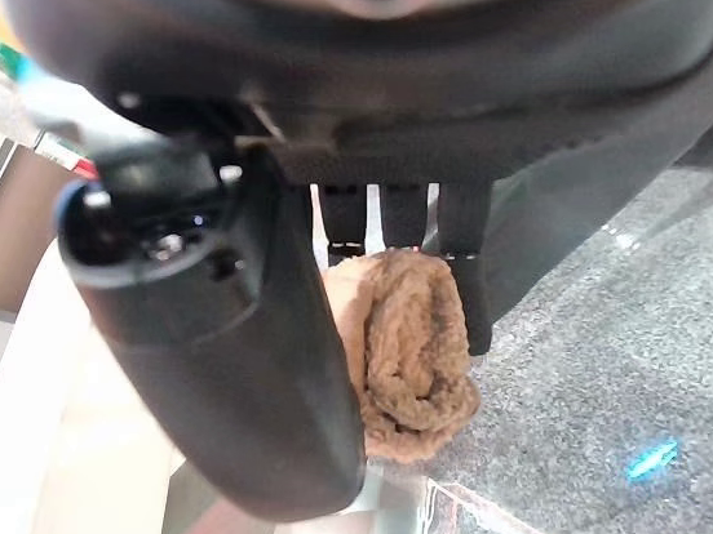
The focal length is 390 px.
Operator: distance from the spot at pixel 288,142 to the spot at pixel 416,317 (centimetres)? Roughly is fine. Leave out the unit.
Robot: 6
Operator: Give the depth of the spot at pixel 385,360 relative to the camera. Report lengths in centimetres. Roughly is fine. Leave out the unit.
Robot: 10
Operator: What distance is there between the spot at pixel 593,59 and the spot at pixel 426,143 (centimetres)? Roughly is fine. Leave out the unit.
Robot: 2
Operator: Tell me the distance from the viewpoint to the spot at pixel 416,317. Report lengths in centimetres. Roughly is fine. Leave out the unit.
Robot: 10
